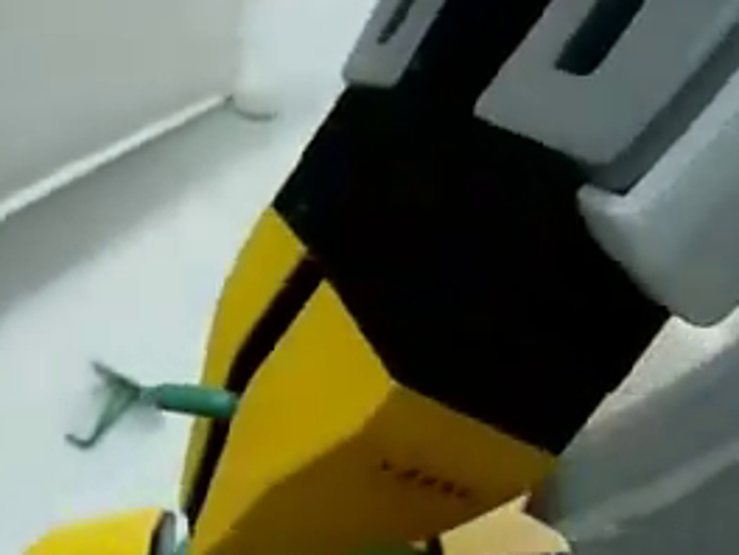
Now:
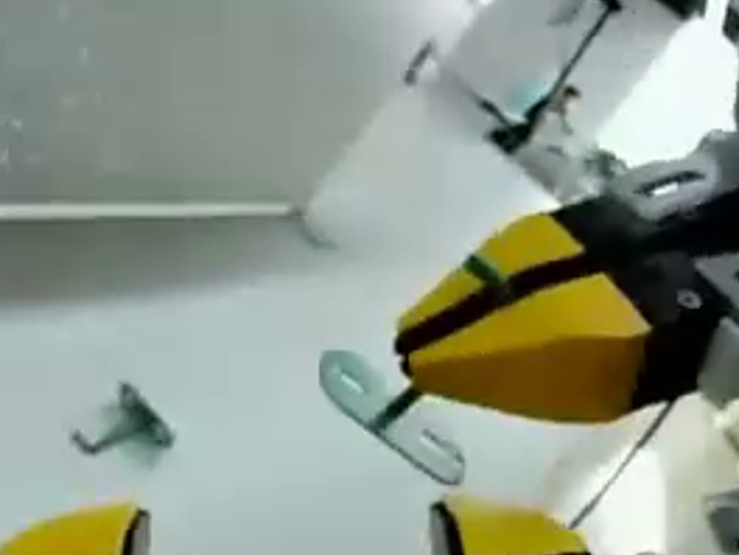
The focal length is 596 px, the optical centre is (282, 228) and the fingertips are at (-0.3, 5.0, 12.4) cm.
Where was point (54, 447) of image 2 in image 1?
[49, 453]
